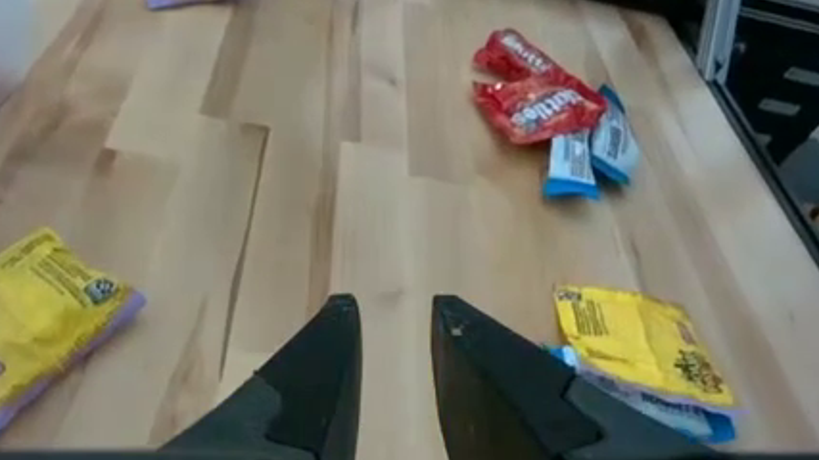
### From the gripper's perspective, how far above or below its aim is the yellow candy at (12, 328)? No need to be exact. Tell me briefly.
68 mm down relative to the gripper axis.

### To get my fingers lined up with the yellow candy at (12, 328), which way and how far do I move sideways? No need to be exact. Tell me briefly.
Probably 137 mm left.

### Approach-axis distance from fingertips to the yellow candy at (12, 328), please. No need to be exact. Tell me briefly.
Approximately 112 mm.

